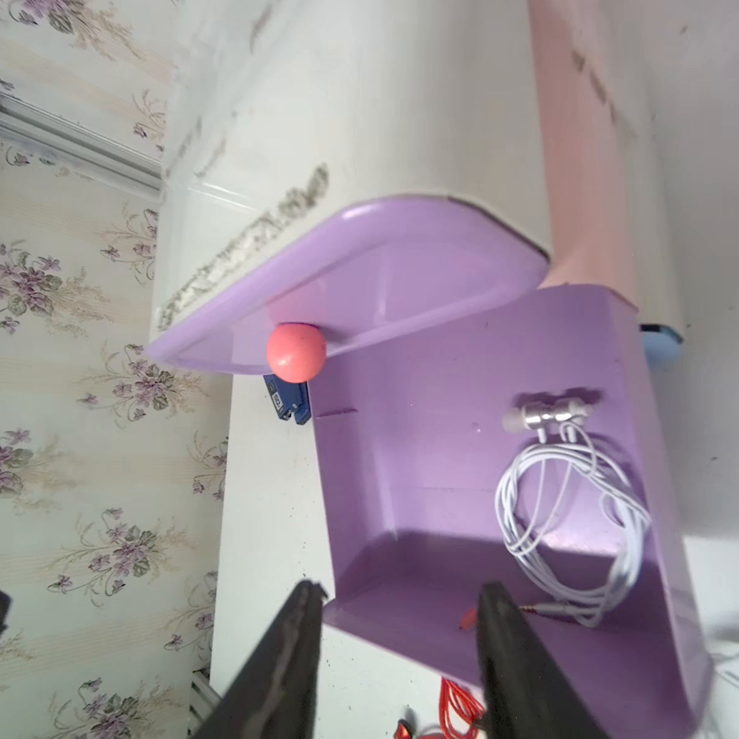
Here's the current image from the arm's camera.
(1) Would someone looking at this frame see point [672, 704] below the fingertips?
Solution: Yes.
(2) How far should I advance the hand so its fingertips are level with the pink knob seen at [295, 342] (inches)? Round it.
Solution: 3 inches more.
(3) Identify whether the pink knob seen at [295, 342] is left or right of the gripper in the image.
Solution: I'm going with left.
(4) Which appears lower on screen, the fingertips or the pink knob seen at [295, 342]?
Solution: In the photo, the fingertips appear lower than the pink knob seen at [295, 342].
